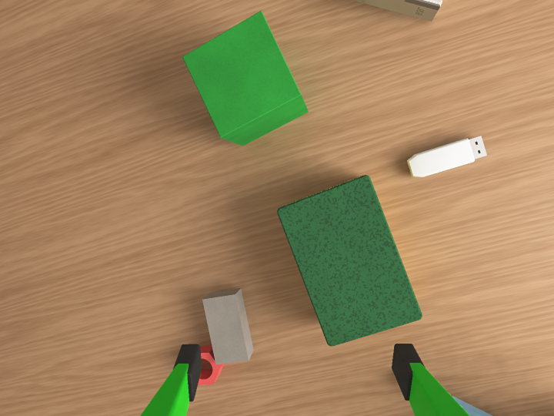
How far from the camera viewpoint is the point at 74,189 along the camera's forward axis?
1.032ft

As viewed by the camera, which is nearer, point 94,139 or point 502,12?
point 502,12

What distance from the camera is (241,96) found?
22.9cm

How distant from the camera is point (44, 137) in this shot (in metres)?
0.32

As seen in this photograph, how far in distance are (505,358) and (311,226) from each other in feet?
0.57

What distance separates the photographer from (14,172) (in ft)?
1.06

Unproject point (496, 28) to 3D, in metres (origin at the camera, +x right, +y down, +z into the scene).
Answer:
(0.150, -0.123, 0.254)

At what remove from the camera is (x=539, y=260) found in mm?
260

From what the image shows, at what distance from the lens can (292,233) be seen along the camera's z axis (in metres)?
0.25

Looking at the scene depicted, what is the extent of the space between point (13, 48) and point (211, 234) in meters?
0.23

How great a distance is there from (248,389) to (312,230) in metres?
0.15

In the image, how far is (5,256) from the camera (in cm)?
33.0

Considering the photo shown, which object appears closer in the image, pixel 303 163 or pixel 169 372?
pixel 303 163

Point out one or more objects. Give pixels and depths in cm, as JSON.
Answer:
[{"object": "nut", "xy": [209, 374], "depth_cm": 29.8}, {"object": "sponge", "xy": [349, 261], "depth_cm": 24.1}, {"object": "cube", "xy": [245, 82], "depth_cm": 22.8}, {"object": "block", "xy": [228, 326], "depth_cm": 28.2}, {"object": "plug", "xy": [446, 156], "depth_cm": 25.7}]

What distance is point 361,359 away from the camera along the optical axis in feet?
0.94

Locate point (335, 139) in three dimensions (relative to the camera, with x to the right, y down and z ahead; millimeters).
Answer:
(43, -51, 277)

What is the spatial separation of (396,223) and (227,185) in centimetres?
13.2

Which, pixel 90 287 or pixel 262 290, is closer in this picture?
pixel 262 290
